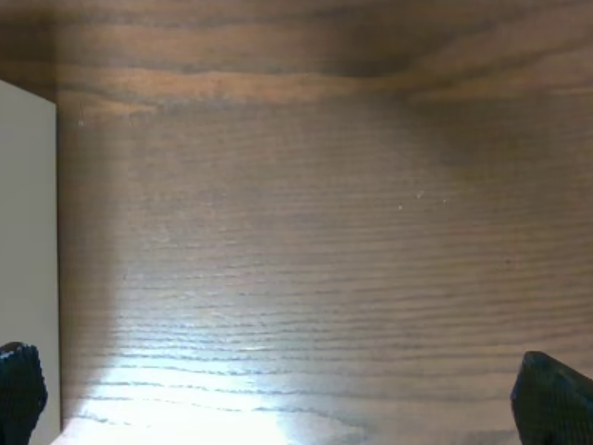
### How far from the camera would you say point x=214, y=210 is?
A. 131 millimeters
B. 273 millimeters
B

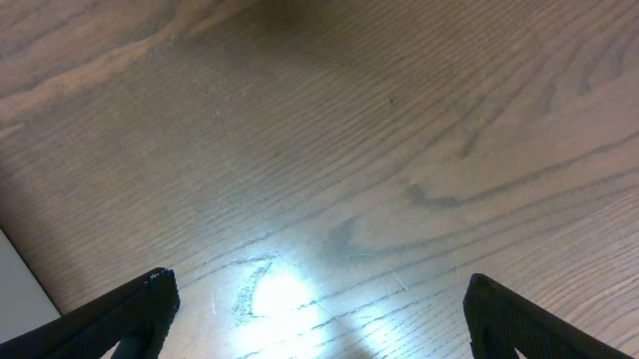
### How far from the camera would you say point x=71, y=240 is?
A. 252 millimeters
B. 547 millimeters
A

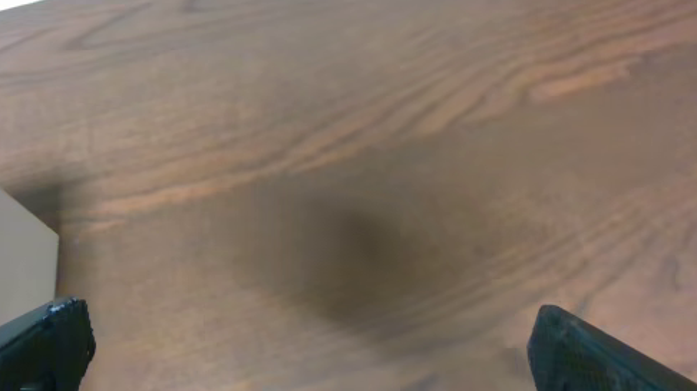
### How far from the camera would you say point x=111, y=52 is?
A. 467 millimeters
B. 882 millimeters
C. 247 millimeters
A

